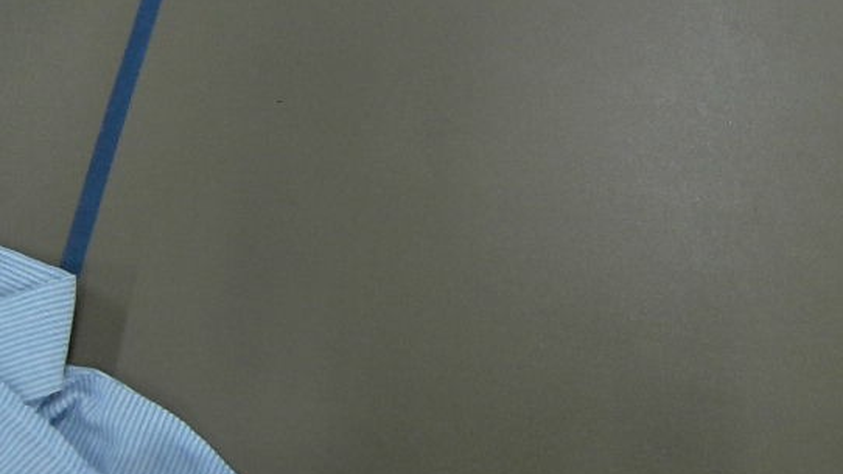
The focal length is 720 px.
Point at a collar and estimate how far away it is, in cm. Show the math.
Position in the image: (36, 289)
Edges: (38, 261), (38, 398)
Apparent size = 398 - 261 = 137 px
Actual size ≈ 5.7 cm
Distance from the camera = focal length × actual size / apparent size = 720 × 5.7 / 137 = 30.0 cm
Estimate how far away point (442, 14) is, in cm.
33.8
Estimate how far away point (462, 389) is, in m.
0.287
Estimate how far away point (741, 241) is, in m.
0.303
